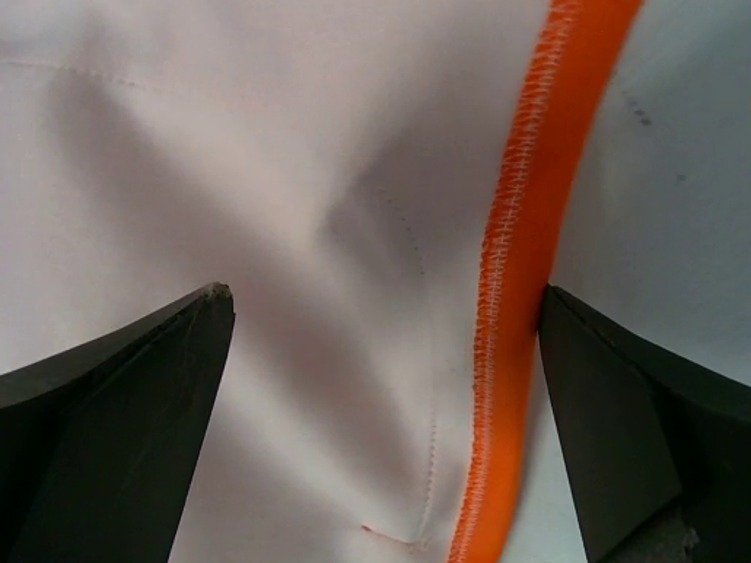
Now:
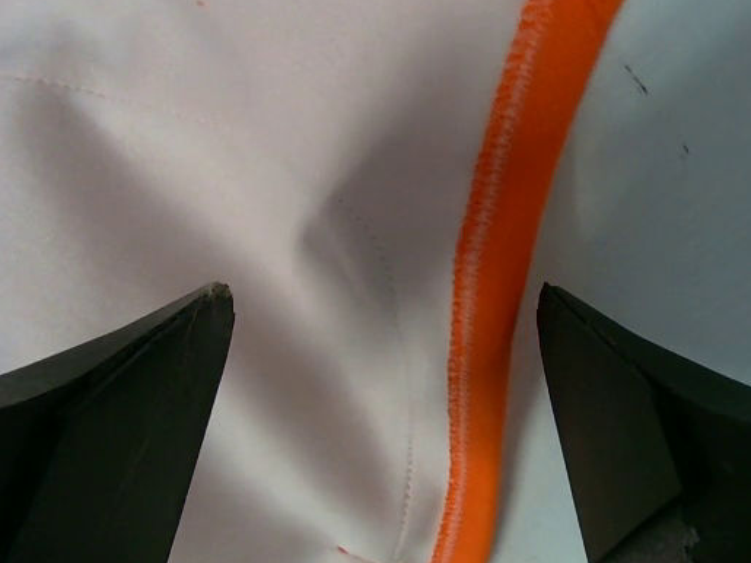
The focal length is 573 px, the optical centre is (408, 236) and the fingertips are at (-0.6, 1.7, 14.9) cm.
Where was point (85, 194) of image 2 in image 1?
[117, 181]
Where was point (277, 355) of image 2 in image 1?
[299, 337]
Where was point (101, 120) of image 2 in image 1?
[134, 108]
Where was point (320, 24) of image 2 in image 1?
[355, 14]
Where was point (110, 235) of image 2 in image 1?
[140, 221]
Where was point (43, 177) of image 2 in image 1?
[78, 164]
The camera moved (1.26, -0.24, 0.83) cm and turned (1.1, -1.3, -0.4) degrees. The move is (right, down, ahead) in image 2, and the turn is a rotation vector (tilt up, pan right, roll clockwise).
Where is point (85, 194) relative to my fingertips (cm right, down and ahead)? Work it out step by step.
In image 1: (117, 181)
Lens distortion: small
With the camera's turn undone = (117, 181) rotated by (-1.1, 1.3, 0.4) degrees = (134, 191)
Disparity in x = 134 - 85 = 49 px
Pixels from centre = 134 - 408 = -274 px
Depth = (focal length * move right - pixels from centre * move ahead) / disparity = (573 * 1.26 - (-274) * 0.83) / 49 = (721.98 - (-227.42)) / 49 = 949.4 / 49 = 19.4 cm
Right of the camera ~ -11.1 cm
Down from the camera ~ -1.4 cm
Offset = (right, down, depth) - fingertips = (-11.1, -1.4, 19.4) - (-0.6, 1.7, 14.9) = (-10.5, -3.1, 4.5) cm
Between the fingers? no
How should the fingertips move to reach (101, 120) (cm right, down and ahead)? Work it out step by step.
In image 1: (134, 108)
Lens distortion: small
With the camera's turn undone = (134, 108) rotated by (-1.1, 1.3, 0.4) degrees = (152, 119)
Disparity in x = 152 - 101 = 51 px
Pixels from centre = 152 - 408 = -256 px
Depth = (focal length * move right - pixels from centre * move ahead) / disparity = (573 * 1.26 - (-256) * 0.83) / 51 = (721.98 - (-212.48)) / 51 = 934.46 / 51 = 18.3 cm
Right of the camera = (x - centre x) * depth / focal length = (101 - 408) * 18.3 / 573 = -9.8 cm
Down from the camera = (y - centre y) * depth / focal length = (120 - 236) * 18.3 / 573 = -3.7 cm
Offset = (right, down, depth) - fingertips = (-9.8, -3.7, 18.3) - (-0.6, 1.7, 14.9) = (-9.2, -5.4, 3.4) cm
Between the fingers? no
